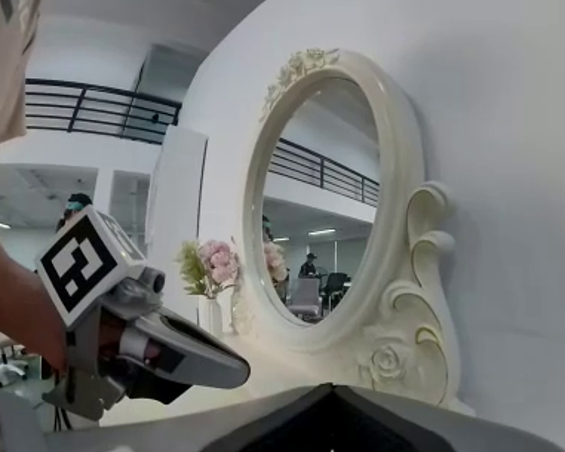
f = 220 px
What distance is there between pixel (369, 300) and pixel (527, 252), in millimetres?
215
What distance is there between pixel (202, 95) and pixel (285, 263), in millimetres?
2196
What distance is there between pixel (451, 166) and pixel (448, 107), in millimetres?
99
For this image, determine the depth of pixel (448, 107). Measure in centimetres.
27.4
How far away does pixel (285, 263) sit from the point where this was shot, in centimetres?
58.5
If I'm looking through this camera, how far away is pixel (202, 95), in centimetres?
211.7
